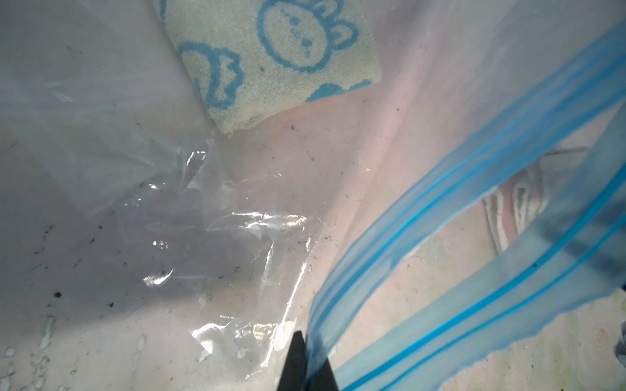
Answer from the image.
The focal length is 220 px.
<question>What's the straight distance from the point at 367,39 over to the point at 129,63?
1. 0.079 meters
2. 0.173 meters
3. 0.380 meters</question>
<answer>2</answer>
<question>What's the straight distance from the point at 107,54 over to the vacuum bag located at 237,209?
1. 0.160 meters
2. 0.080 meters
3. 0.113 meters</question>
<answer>3</answer>
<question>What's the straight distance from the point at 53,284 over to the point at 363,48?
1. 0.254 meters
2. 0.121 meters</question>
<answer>1</answer>
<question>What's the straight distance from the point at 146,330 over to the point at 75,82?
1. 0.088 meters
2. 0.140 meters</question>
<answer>2</answer>
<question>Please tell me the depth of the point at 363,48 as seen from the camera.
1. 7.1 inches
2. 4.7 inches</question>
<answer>1</answer>
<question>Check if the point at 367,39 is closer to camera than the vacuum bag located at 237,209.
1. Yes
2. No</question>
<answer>2</answer>
